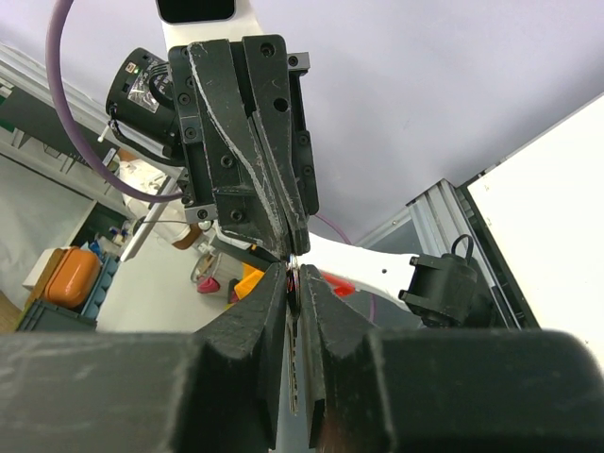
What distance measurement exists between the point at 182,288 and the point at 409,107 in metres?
2.38

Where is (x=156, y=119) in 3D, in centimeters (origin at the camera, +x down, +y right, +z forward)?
(-7.7, -10.5, 27.1)

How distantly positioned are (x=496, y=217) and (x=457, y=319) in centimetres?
24.0

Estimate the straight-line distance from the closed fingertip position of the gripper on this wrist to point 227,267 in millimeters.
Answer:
2594

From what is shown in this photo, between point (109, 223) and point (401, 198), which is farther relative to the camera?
point (109, 223)

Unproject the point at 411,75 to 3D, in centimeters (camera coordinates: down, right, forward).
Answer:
(-22.9, 17.2, 56.7)

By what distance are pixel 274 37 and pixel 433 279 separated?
347 millimetres

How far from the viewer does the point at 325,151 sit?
0.66 meters

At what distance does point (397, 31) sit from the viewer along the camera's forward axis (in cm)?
52.3

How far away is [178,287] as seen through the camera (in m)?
2.64

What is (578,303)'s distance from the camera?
0.44m

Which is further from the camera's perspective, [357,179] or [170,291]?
[170,291]

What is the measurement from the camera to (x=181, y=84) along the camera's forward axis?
19.8 centimetres

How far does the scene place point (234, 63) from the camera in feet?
0.63

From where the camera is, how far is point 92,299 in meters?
2.19

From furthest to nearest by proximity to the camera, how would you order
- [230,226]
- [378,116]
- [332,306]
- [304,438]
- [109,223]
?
[109,223] > [304,438] > [378,116] > [230,226] > [332,306]

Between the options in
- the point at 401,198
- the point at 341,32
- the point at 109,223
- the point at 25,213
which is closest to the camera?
the point at 341,32

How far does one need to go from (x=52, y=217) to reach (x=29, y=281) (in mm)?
611

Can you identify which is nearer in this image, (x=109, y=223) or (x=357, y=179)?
(x=357, y=179)

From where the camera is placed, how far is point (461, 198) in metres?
0.70

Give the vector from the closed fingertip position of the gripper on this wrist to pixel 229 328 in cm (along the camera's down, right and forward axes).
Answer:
(0.4, -1.2, -6.8)

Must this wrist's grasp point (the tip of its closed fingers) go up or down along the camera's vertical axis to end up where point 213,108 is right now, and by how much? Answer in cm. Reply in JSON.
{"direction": "up", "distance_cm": 7.6}

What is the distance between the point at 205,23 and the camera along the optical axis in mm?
212

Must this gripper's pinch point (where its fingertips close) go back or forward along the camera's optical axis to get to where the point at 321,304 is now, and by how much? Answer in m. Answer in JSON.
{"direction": "back", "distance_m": 0.052}

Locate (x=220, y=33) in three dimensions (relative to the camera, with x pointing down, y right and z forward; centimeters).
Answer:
(-11.0, -4.6, 21.2)

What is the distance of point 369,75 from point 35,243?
2.62 m

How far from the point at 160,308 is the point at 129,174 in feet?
4.35
